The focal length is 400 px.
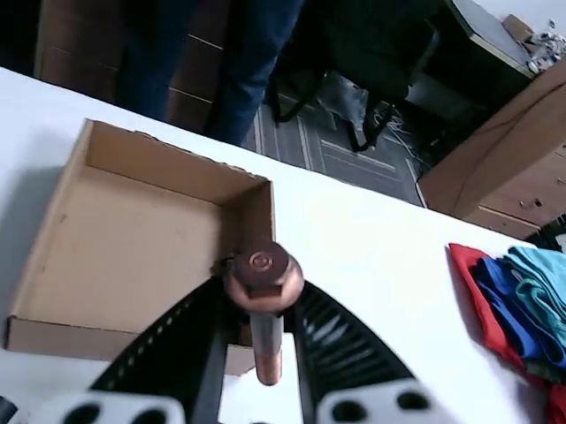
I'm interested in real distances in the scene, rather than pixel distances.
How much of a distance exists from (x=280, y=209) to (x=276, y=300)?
0.329 m

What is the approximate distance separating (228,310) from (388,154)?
225.2 centimetres

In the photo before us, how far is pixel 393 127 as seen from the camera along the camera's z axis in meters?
2.480

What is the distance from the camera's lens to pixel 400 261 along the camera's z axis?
1.610ft

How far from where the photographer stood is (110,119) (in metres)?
0.392

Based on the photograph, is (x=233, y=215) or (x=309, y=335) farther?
(x=233, y=215)

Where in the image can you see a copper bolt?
[265,344]

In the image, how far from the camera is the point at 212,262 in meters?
0.354

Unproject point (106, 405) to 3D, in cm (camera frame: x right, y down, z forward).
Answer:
(-3.3, 3.6, 7.5)

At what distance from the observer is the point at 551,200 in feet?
5.740

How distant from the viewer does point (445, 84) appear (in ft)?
7.567

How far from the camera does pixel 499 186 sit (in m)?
1.675

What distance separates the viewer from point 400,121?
8.474 feet

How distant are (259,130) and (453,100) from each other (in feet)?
4.346

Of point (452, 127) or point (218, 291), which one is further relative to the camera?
point (452, 127)

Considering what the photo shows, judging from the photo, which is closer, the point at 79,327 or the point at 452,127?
the point at 79,327

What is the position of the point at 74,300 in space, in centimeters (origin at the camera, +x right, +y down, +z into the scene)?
(-14.3, 6.0, 27.7)

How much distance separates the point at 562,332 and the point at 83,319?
1.598 ft
